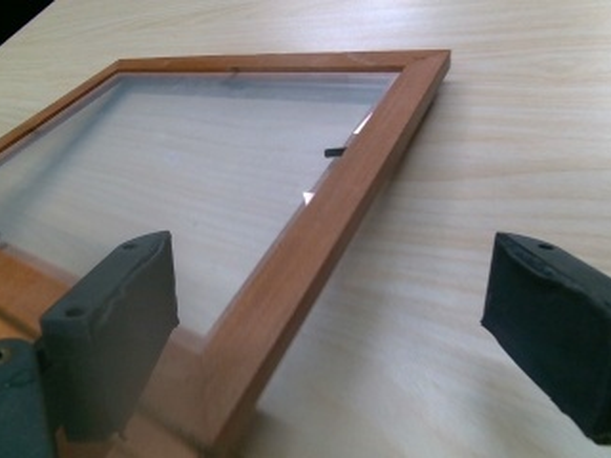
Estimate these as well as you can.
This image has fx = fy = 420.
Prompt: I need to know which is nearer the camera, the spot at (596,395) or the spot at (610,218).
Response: The spot at (596,395).

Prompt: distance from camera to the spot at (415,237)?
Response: 16.5 centimetres.

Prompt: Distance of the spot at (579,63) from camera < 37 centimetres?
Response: Yep.

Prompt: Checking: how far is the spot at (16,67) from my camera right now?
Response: 43.3 centimetres.

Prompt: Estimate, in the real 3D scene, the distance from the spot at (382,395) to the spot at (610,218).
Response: 10.0 centimetres.

